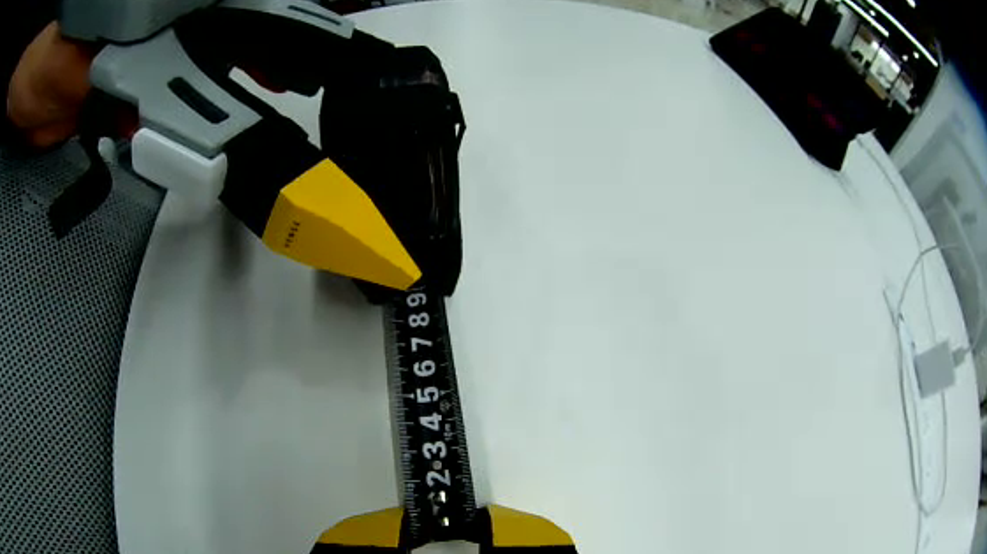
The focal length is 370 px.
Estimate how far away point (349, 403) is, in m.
0.145
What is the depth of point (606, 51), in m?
0.248
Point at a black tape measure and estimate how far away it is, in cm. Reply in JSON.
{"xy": [438, 500], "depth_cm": 10.7}
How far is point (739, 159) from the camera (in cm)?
19.6
